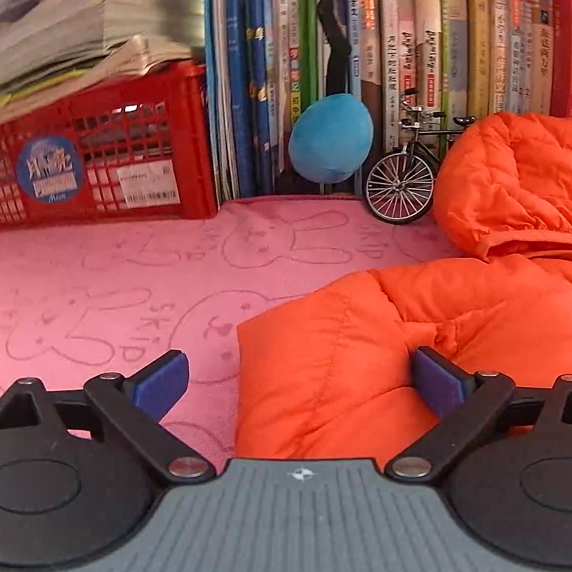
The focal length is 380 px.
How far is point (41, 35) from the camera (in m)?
0.21
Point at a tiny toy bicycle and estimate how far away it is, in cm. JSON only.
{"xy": [400, 181], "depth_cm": 31.0}
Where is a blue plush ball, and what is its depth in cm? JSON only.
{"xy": [329, 144], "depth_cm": 28.6}
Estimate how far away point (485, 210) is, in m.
0.21
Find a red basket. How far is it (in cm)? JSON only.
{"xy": [125, 149], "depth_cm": 31.1}
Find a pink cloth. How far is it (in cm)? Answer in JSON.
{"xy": [66, 305], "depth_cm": 23.2}
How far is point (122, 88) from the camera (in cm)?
27.6
